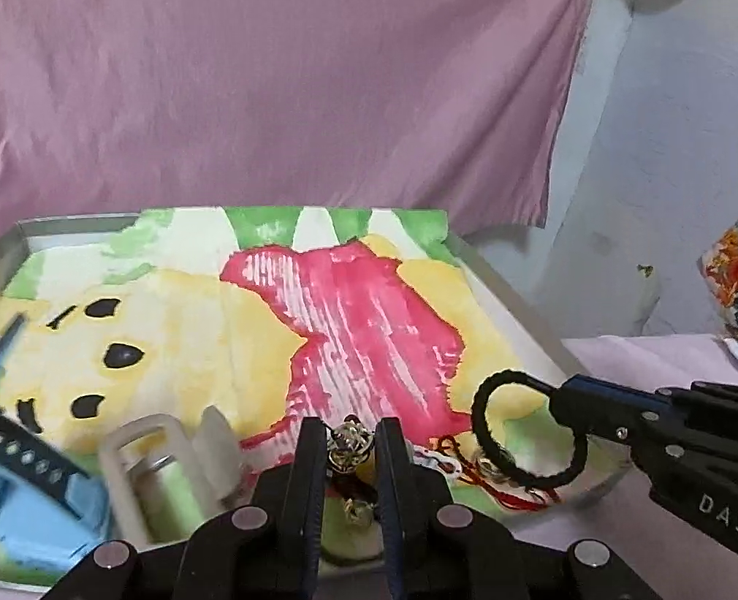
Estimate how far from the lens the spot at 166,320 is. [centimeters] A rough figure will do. 25
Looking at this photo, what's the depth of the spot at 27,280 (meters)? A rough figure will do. 0.24
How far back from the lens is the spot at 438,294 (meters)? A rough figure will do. 0.33
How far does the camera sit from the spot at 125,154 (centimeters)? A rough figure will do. 74
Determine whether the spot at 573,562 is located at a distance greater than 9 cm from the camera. Nope.
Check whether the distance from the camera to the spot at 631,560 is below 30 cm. Yep.
